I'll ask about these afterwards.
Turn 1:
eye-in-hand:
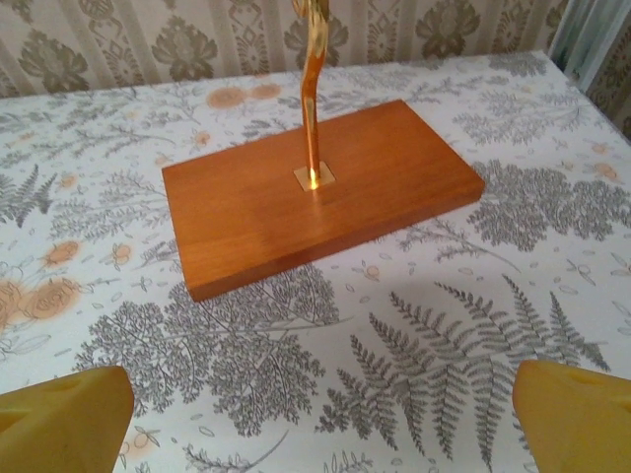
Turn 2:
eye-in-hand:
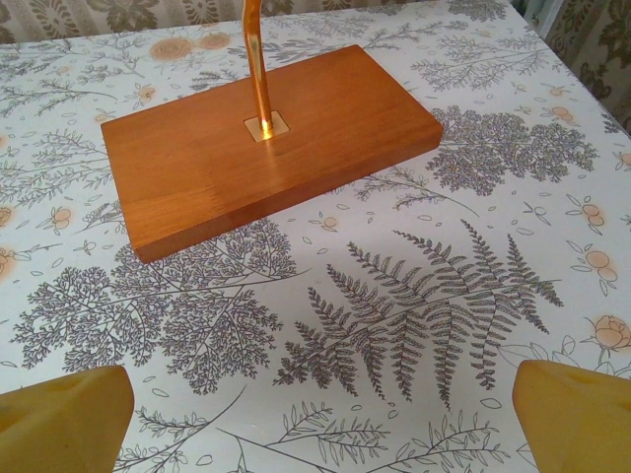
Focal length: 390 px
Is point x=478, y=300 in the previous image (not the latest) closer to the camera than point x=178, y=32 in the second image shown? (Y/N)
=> Y
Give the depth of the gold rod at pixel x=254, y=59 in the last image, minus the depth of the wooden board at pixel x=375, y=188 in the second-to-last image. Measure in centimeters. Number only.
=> -5.1
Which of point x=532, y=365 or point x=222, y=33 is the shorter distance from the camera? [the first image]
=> point x=532, y=365
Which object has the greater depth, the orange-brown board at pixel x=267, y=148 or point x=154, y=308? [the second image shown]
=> orange-brown board at pixel x=267, y=148
